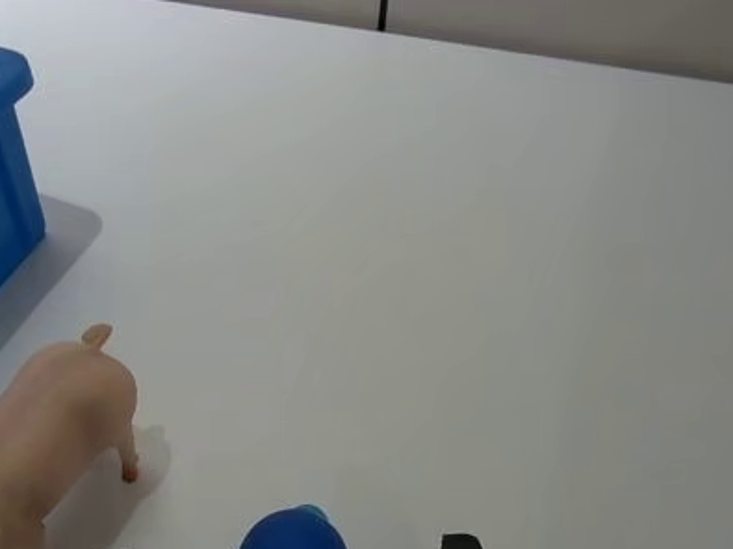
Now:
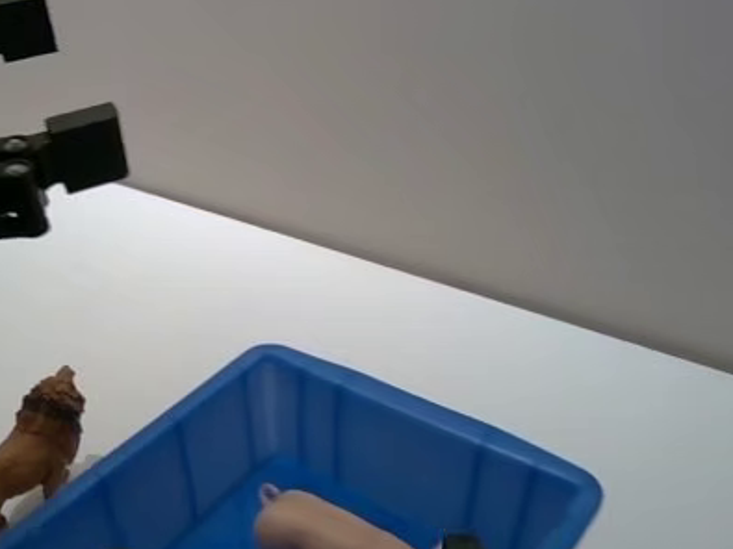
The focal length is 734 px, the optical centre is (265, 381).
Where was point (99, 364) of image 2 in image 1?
out of view
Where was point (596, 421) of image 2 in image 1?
[141, 75]
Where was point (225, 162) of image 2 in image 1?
out of view
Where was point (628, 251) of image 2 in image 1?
out of view
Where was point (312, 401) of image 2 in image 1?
out of view
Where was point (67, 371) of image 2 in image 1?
out of view
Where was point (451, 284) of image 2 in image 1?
out of view
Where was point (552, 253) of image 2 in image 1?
out of view
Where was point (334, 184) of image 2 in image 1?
out of view
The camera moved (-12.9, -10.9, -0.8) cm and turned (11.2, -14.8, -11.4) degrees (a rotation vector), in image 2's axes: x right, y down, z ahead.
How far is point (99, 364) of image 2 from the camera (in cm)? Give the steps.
Same point in image 1: out of view, so can't triangulate
Depth by eye ≈ 49.3 cm
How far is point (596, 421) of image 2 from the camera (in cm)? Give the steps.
Same point in image 1: (141, 75)
Lens distortion: small
Without the rotation = (141, 75) rotated by (-11.2, 14.8, 11.4) degrees = (378, 234)
Parallax in x = 378 - 596 = -218 px
Pixels from centre = 378 - 265 = 113 px
Depth = (focal length · move right - pixels from centre · move ahead) / parallax = (734 · (-12.9) - 113 · (-0.8)) / (-218) = (-9468.6 - (-90.4)) / (-218) = -9378.2 / (-218) = 43.0 cm
